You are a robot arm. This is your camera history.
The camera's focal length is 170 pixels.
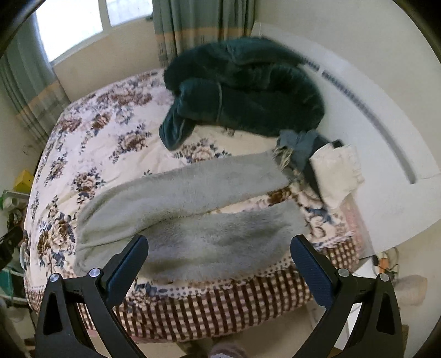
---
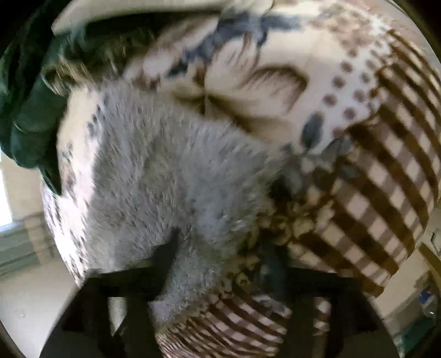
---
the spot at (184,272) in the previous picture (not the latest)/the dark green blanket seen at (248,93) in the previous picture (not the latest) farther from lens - the dark green blanket seen at (248,93) in the previous picture (not the latest)
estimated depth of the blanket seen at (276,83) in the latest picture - 4.5 in
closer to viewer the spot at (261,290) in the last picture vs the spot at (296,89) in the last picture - the spot at (296,89) in the last picture
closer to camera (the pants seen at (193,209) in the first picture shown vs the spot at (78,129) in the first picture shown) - the pants seen at (193,209) in the first picture shown
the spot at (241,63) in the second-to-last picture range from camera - 21.3 in
